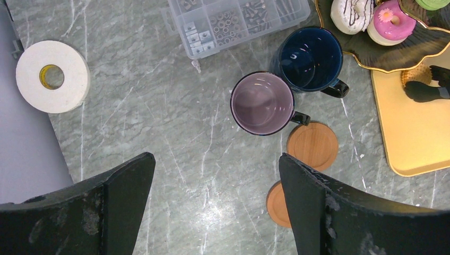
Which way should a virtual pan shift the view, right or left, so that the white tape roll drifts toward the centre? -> left
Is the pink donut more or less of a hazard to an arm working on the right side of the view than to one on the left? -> more
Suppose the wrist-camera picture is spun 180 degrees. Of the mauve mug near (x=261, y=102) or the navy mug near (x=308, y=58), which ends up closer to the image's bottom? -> the navy mug
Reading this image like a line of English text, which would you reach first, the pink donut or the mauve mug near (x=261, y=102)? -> the mauve mug
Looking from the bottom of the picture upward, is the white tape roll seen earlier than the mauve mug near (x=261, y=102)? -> no
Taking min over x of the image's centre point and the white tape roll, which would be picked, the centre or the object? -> the object
